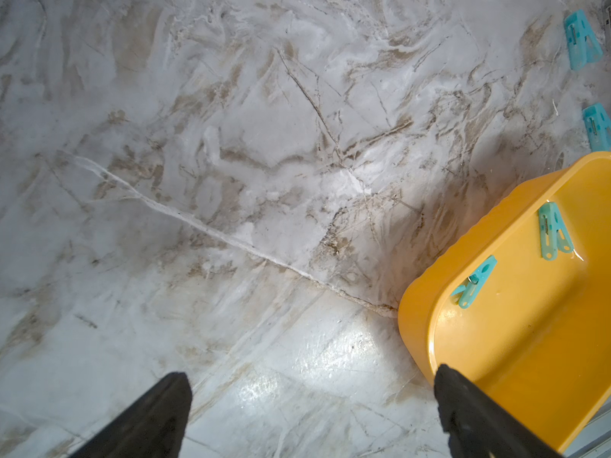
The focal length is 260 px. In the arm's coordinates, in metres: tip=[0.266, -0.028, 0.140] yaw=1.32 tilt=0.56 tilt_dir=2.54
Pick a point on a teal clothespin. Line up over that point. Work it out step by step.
Teal clothespin: at (585, 51)
Spot straight below the gripper: (282, 308)
Offset right in the picture ≈ 0.333 m
Offset up in the picture ≈ 0.249 m
Picture right, in the arm's axes = (cos(yaw), sin(yaw)) = (cos(1.32), sin(1.32)) = (0.248, 0.969)
Picture up, in the arm's axes = (-sin(yaw), cos(yaw)) = (-0.969, 0.248)
Move = offset right * picture right + offset up * picture up = 0.333 * (0.248, 0.969) + 0.249 * (-0.969, 0.248) = (-0.159, 0.384) m
Goal = tip + move = (0.266, -0.028) + (-0.159, 0.384) = (0.107, 0.356) m
Length of the move = sqrt((-0.159)^2 + 0.384^2) = 0.416 m
Already lined up (within 0.02 m)? 0.416 >= 0.02, so no
